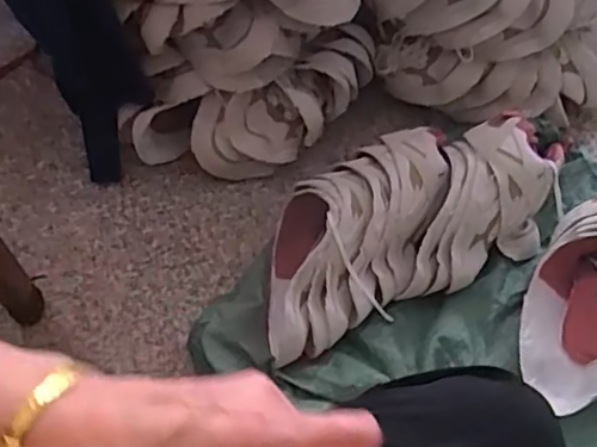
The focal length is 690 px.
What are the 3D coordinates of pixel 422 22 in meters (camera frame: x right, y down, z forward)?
(0.175, -0.285, 0.988)

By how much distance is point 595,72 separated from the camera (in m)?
1.123

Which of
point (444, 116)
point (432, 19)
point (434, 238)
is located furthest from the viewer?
point (444, 116)

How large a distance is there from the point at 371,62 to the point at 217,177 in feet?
0.996

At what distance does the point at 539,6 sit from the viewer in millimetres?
954

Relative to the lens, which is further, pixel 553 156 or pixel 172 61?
pixel 172 61

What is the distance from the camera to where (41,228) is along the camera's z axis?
3.365ft

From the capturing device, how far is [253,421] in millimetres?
271

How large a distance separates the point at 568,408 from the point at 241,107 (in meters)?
0.614

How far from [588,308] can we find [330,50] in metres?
0.525

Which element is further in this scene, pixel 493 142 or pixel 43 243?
pixel 43 243

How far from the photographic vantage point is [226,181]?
42.02 inches

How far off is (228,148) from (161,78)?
0.451 ft

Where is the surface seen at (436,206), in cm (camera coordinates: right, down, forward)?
(17.8, -2.1, 88.4)

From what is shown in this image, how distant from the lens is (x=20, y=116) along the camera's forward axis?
118.4 centimetres

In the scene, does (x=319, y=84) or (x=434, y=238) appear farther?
(x=319, y=84)

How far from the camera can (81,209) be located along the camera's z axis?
1046 millimetres

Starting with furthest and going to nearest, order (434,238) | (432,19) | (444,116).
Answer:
(444,116), (432,19), (434,238)

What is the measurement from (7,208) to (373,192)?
22.08 inches

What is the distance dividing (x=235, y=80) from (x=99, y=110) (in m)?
0.227

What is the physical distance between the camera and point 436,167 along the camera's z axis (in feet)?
2.909

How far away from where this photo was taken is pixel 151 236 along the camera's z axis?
1.011 metres

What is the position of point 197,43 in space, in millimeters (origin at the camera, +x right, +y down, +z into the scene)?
(-140, -250, 977)
